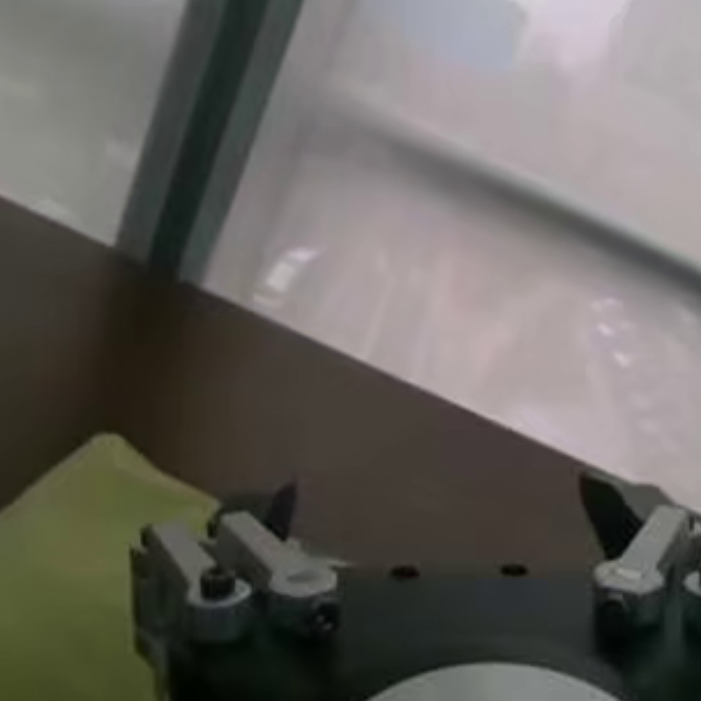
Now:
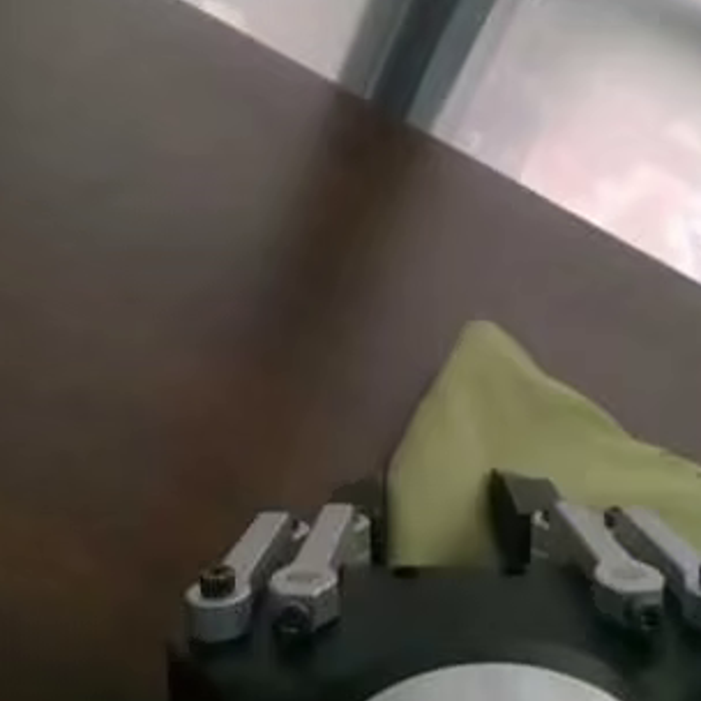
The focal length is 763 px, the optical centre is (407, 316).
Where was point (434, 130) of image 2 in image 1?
[208, 285]
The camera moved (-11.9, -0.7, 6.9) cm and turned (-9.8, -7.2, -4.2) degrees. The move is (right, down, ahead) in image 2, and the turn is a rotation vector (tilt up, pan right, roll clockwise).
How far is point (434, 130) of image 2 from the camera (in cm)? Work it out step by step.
Same point in image 1: (208, 285)
Lens distortion: small
Corrected for the turn = (208, 285) rotated by (9.8, 7.2, 4.2) degrees = (312, 143)
Disparity in x = 312 - 434 = -122 px
Pixels from centre = 312 - 407 = -95 px
Depth = (focal length × move right - pixels from centre × move ahead) / disparity = (763 × (-11.9) - (-95) × 6.9) / (-122) = (-9079.7 - (-655.5)) / (-122) = -8424.2 / (-122) = 69.1 cm
